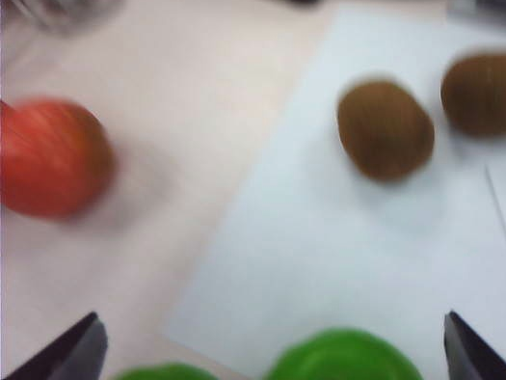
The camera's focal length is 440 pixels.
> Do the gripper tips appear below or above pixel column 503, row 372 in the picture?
above
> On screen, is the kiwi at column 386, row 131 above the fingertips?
yes
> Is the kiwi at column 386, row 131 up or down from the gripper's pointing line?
down
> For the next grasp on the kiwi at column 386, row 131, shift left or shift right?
right
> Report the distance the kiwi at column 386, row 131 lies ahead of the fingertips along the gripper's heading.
0.166 meters
